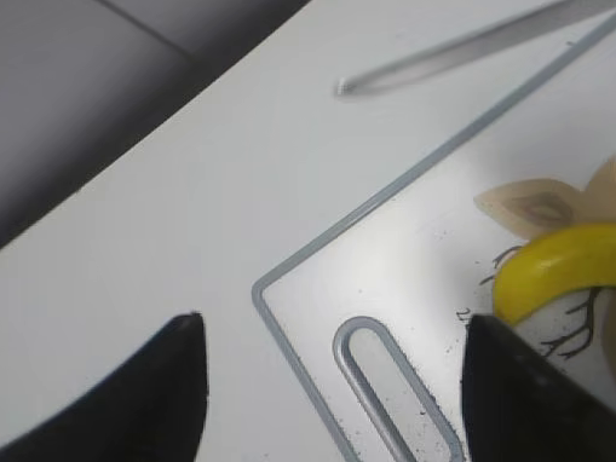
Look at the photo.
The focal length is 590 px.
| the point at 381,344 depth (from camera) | 15 inches |
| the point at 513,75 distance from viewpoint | 14 inches |
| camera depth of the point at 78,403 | 3 inches |
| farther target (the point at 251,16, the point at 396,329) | the point at 251,16 |
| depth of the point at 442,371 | 15 inches |
